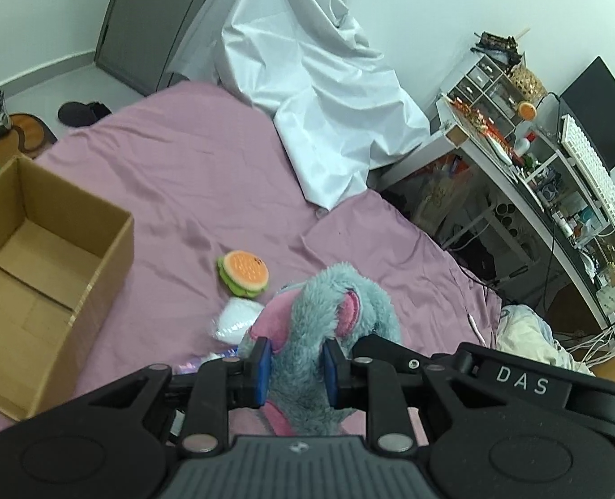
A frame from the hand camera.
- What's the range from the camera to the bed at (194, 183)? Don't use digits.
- Four hundred forty millimetres
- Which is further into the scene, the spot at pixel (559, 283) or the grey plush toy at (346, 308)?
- The spot at pixel (559, 283)
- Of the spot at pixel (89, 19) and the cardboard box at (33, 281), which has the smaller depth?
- The cardboard box at (33, 281)
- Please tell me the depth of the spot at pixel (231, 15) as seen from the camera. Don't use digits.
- Five hundred fifty millimetres
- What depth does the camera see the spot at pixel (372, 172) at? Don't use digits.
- Seven hundred seventy-five millimetres
